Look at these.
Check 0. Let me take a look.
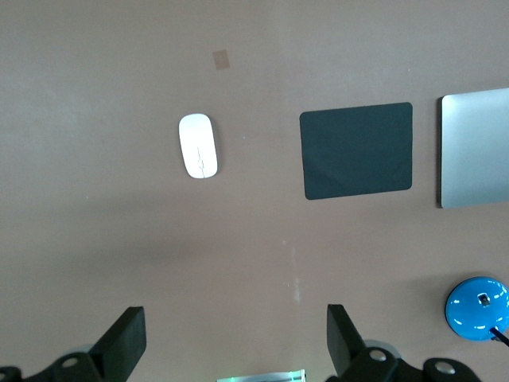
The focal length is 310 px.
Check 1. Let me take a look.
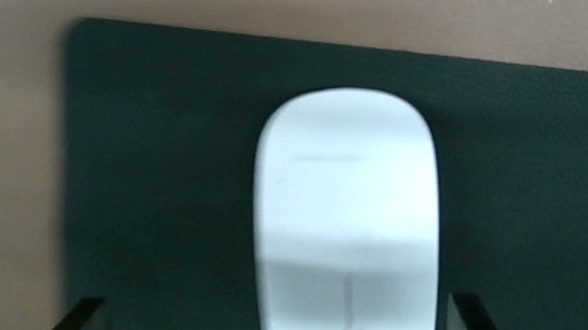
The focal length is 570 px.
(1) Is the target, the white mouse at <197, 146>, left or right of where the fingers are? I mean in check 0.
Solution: left
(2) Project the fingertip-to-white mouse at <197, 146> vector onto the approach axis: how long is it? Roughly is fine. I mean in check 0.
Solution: approx. 15 in
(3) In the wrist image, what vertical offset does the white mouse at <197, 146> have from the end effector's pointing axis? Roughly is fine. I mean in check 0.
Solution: 4 in up
